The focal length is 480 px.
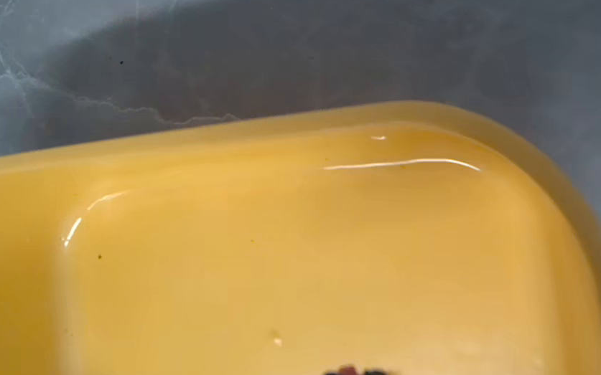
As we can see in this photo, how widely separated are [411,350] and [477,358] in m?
0.024

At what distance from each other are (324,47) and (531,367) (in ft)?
0.441

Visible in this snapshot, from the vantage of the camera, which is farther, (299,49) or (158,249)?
(158,249)

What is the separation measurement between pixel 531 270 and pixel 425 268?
0.121 feet

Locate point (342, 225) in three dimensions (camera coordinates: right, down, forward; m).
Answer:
(0.018, 0.013, 0.192)

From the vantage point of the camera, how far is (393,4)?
178 millimetres

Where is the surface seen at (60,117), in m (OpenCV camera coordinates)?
(-0.118, -0.034, 0.248)

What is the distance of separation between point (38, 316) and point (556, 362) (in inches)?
8.57

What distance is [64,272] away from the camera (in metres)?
0.247

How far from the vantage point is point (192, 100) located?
21.8 centimetres

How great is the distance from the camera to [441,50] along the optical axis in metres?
0.174

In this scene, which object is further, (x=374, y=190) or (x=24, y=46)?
(x=24, y=46)

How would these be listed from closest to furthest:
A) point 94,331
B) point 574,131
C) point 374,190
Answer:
point 574,131 → point 374,190 → point 94,331

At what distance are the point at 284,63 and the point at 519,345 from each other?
0.439ft

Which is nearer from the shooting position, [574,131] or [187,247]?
[574,131]

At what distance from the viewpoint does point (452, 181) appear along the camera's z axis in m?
0.175

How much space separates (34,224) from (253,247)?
3.89 inches

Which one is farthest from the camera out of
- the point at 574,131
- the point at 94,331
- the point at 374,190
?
the point at 94,331

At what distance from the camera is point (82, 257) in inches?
9.64

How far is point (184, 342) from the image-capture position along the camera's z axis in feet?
0.750

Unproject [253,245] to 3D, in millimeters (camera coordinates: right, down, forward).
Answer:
(-18, 21, 209)

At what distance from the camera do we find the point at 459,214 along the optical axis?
175 mm

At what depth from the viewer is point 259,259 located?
0.685 feet
